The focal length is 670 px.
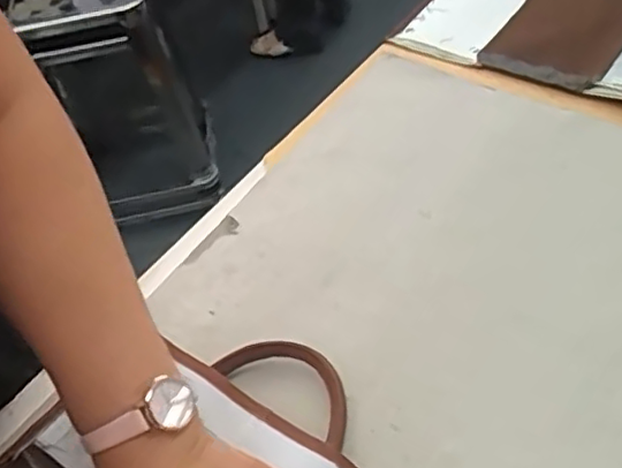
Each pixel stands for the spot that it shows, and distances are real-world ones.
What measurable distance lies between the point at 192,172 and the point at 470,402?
51.41 inches

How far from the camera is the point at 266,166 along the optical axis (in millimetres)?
585

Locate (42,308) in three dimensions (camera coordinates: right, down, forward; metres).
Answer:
(-0.132, 0.037, 0.335)

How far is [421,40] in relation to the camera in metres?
0.691

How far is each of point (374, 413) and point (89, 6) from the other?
4.157 ft

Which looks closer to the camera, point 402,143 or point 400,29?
point 402,143

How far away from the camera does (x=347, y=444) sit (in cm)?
40.2

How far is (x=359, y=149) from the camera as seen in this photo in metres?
0.593

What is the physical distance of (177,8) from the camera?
2.049 meters

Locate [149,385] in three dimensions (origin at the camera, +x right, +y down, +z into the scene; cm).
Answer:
(-8.4, 8.0, 35.2)

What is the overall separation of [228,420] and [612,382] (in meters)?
0.247

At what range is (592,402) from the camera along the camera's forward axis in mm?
407

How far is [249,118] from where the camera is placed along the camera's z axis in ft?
6.670

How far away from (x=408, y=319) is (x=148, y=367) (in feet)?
0.635

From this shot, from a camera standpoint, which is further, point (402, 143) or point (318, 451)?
point (402, 143)

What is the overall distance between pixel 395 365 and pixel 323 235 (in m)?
0.135

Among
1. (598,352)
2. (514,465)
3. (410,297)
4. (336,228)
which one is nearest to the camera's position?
(514,465)

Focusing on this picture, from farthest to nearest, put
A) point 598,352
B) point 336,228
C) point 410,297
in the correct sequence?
point 336,228 > point 410,297 > point 598,352

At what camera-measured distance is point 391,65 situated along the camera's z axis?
26.17 inches

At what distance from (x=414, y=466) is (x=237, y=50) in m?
1.909

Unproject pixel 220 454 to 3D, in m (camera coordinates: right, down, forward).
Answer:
(-0.049, 0.122, 0.363)

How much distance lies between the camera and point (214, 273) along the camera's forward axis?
1.668 ft

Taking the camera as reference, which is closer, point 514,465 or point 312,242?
point 514,465
